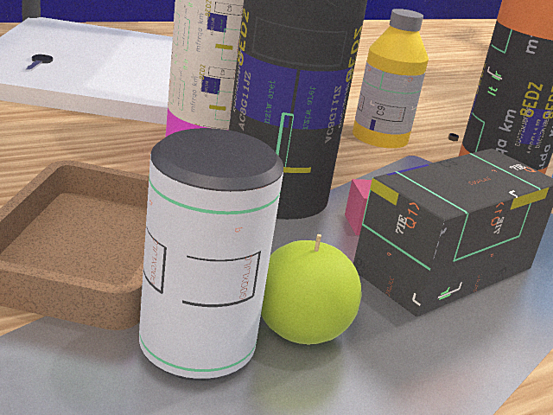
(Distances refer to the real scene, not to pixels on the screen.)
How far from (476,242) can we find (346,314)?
0.389ft

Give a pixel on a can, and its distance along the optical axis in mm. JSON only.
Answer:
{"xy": [206, 250], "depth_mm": 348}

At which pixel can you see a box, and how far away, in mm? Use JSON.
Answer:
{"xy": [452, 227], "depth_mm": 446}

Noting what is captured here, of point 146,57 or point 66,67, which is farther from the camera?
point 146,57

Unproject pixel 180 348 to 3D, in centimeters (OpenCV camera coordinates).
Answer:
(-5.0, 7.3, 37.7)

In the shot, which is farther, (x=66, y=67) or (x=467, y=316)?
(x=66, y=67)

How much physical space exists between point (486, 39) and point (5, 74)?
796mm

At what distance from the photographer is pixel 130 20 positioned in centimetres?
309.5

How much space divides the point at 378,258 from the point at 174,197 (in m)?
0.191

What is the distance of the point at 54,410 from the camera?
1.175 ft

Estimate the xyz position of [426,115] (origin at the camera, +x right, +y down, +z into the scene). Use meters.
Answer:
(0.170, -0.104, 0.824)

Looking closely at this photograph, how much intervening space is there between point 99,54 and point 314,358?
505 mm

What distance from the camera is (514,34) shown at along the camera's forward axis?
1.875 ft

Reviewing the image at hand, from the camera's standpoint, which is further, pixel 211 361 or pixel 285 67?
pixel 285 67

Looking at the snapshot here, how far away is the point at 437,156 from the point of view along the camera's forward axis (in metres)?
0.721

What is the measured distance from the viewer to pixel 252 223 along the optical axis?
0.349 m

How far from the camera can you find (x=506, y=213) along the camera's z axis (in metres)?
0.482

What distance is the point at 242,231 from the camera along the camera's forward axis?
347 millimetres

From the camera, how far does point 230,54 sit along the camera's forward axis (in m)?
0.570
